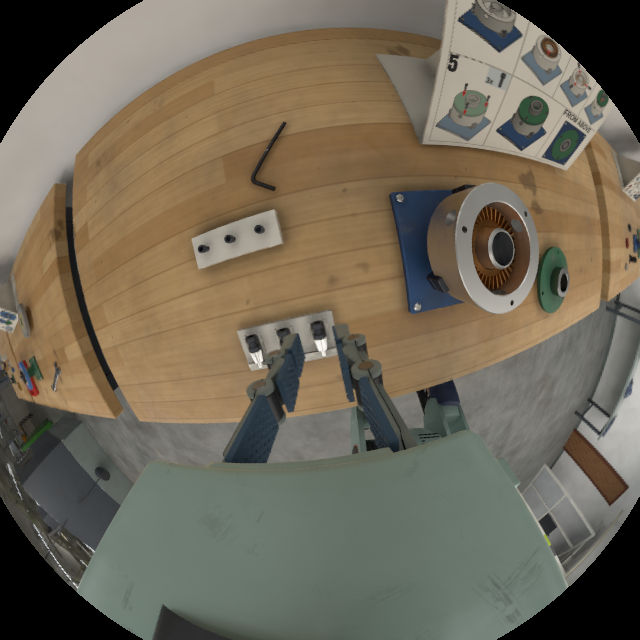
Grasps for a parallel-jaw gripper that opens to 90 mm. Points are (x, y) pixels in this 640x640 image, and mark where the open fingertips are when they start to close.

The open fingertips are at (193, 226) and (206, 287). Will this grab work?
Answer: No

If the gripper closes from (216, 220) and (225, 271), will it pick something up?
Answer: Yes

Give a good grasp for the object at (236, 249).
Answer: [[231, 216], [243, 264]]

